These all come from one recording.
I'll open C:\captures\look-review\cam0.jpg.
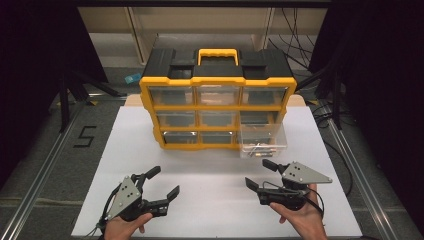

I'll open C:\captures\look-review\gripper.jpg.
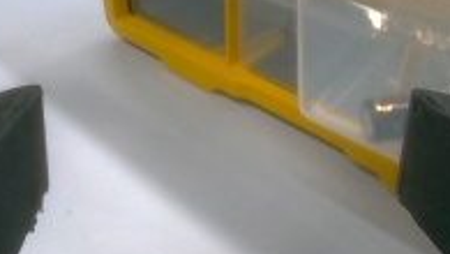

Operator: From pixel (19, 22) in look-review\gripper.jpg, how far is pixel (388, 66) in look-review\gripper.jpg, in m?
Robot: 0.413m.
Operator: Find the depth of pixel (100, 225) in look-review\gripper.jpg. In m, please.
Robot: 0.279m.
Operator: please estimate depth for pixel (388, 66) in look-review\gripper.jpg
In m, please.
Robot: 0.138m.
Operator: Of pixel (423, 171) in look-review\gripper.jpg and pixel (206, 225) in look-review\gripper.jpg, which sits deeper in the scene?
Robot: Pixel (206, 225) in look-review\gripper.jpg.
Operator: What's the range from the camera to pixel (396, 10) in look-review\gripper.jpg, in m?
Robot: 0.127m.
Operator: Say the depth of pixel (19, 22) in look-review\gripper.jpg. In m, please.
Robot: 0.462m.
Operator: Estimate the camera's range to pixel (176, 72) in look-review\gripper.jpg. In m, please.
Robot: 0.390m.
